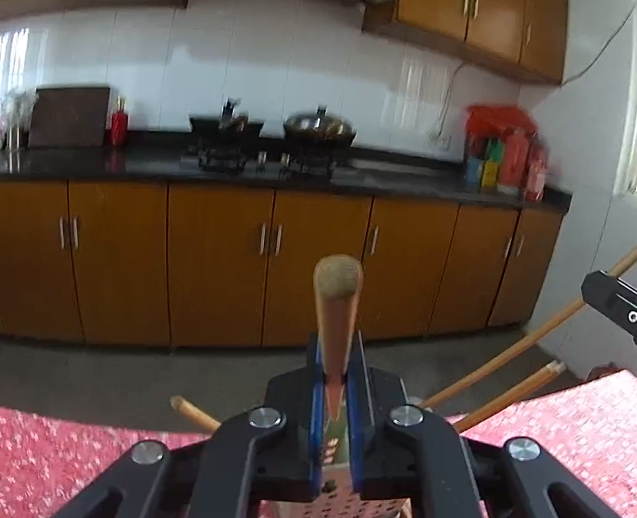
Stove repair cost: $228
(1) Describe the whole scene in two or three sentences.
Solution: A black gripper holds a wooden utensil upright above a perforated holder on a table with a pink patterned cloth. More wooden handles stick out around the holder. Behind it is a kitchen with brown cabinets, a dark countertop with pans on a stove, and white tiled walls.
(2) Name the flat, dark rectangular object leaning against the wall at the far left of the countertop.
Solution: Probably a cutting board
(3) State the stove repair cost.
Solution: The stove repair cost is $228.
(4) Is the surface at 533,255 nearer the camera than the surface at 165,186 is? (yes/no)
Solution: no
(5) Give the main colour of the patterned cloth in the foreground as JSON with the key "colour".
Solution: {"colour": "pink"}
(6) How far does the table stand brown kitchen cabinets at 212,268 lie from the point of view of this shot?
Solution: 1.4 m
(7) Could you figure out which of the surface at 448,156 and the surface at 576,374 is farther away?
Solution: the surface at 448,156
